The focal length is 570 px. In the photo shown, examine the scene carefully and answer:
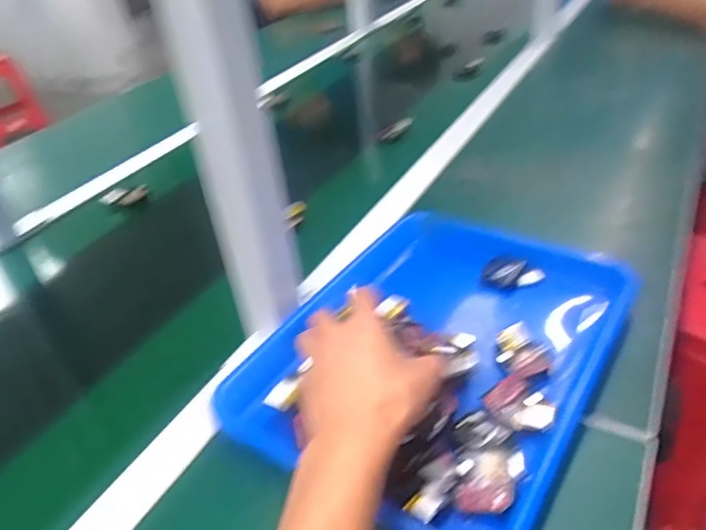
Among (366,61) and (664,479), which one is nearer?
(664,479)

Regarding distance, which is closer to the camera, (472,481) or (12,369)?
(472,481)

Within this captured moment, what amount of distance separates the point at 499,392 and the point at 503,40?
1036mm

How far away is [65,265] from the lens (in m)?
0.78

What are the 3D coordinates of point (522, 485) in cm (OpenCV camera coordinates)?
(11.1, 14.3, 37.0)

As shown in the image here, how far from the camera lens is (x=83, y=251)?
2.570 ft

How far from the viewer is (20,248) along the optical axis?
29.35 inches

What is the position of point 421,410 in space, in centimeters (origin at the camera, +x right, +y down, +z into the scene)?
(3.9, 8.3, 32.6)

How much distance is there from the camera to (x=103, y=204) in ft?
2.54

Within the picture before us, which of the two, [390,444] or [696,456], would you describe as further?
[696,456]

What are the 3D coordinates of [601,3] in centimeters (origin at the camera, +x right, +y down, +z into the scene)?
(67.7, -71.3, 154.7)

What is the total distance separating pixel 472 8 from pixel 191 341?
169.8 cm

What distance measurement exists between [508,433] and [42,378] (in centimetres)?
68.1

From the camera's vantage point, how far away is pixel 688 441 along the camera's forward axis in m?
1.07

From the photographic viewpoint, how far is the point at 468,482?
37.3cm

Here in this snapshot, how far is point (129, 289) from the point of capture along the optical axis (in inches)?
32.50

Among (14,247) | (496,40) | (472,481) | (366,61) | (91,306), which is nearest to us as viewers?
(472,481)

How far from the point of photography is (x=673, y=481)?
106.8 centimetres

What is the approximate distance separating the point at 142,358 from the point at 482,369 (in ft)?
1.08

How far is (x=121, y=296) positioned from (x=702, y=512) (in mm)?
1084

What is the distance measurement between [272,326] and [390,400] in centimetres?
20.4

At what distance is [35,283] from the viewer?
2.524 ft

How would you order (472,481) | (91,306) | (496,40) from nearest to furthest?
(472,481)
(91,306)
(496,40)
